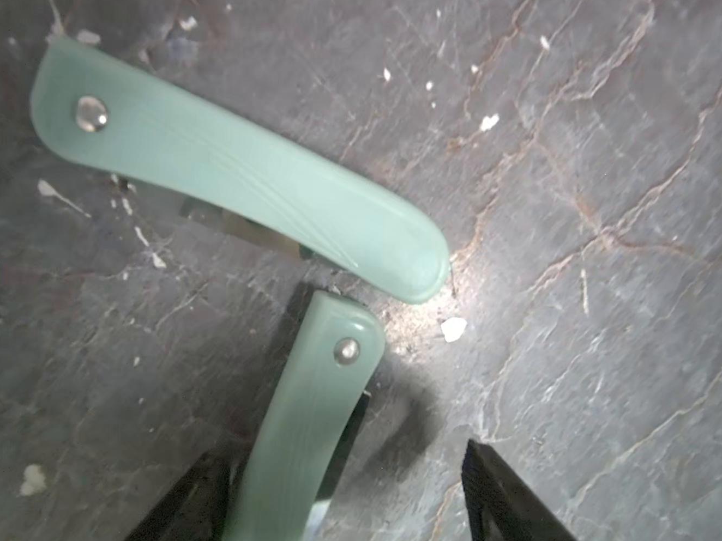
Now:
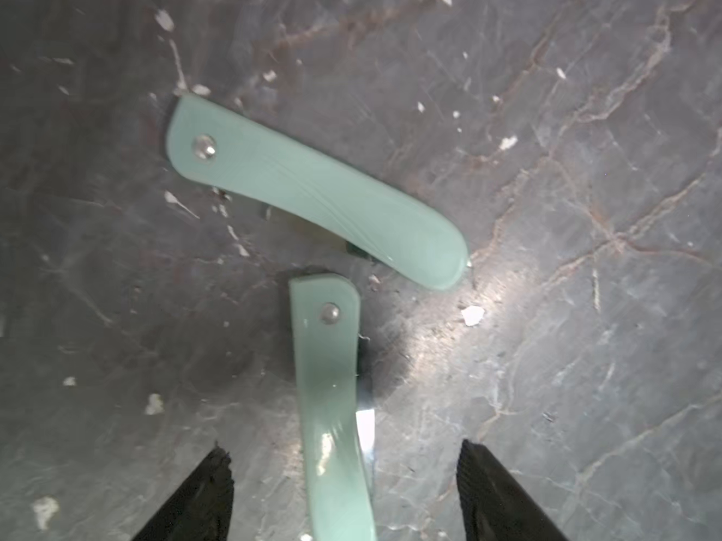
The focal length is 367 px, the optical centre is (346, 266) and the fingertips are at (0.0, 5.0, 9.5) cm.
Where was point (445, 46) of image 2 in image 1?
[415, 0]
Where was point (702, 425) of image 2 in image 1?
[687, 431]
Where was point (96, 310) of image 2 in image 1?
out of view
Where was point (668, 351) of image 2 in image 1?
[655, 355]
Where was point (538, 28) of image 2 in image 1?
out of view
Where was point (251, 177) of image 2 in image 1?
[168, 161]
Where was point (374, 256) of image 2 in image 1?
[337, 263]
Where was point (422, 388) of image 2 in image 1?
[396, 421]
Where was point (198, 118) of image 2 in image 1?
[80, 74]
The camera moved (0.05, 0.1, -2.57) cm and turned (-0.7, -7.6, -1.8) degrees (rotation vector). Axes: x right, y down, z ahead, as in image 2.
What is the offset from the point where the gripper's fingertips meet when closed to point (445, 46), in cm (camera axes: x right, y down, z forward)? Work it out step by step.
Match in image 1: (415, 0)
Lens distortion: small
Corrected for the turn = (415, 0) rotated by (0.7, 7.6, 1.8) degrees = (477, -14)
Shift in y = -14 - 46 = -60 px
Pixels from centre = -14 - 266 = -280 px
Depth = (focal length * move down - pixels from centre * move ahead) / shift = (367 * 0.1 - (-280) * (-2.57)) / (-60) = (36.7 - 719.6) / (-60) = -682.9 / (-60) = 11.4 cm
Right of the camera ≈ 3.1 cm
Down from the camera ≈ -6.4 cm
Offset = (right, down, depth) - fingertips = (3.1, -6.4, 11.4) - (0.0, 5.0, 9.5) = (3.1, -11.4, 1.9) cm
Between the fingers? no
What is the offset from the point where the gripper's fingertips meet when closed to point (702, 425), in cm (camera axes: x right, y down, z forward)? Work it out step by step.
Match in image 1: (687, 431)
Lens distortion: small
Corrected for the turn = (687, 431) rotated by (0.7, 7.6, 1.8) degrees = (782, 463)
Shift in x = 782 - 702 = 80 px
Pixels from centre = 782 - 346 = 436 px
Depth = (focal length * move right - pixels from centre * move ahead) / shift = (367 * 0.05 - 436 * (-2.57)) / 80 = (18.35 - (-1120.52)) / 80 = 1138.87 / 80 = 14.2 cm
Right of the camera ≈ 13.8 cm
Down from the camera ≈ 5.8 cm
Offset = (right, down, depth) - fingertips = (13.8, 5.8, 14.2) - (0.0, 5.0, 9.5) = (13.8, 0.8, 4.7) cm
Between the fingers? no
